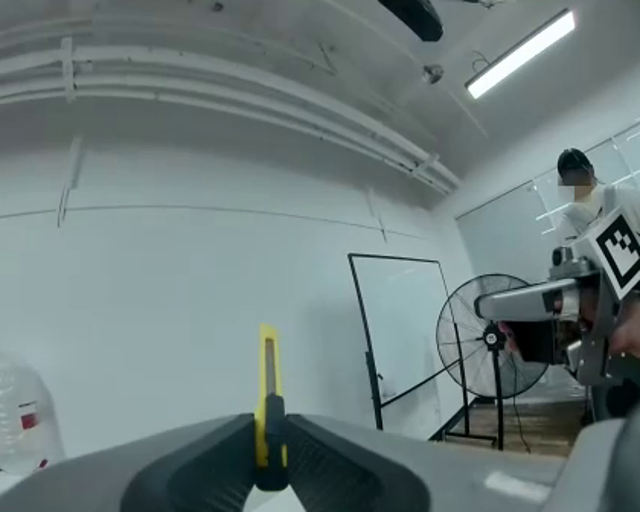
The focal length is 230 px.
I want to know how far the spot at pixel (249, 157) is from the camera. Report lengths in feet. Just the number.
5.3
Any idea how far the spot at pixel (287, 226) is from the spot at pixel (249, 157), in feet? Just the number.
2.0
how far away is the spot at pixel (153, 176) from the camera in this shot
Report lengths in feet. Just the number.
3.7
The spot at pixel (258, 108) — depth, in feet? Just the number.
4.4
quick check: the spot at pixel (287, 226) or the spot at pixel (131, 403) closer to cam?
spot at pixel (131, 403)
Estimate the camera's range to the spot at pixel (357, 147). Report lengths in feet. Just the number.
6.1
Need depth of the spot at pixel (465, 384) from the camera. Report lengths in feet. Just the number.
4.2
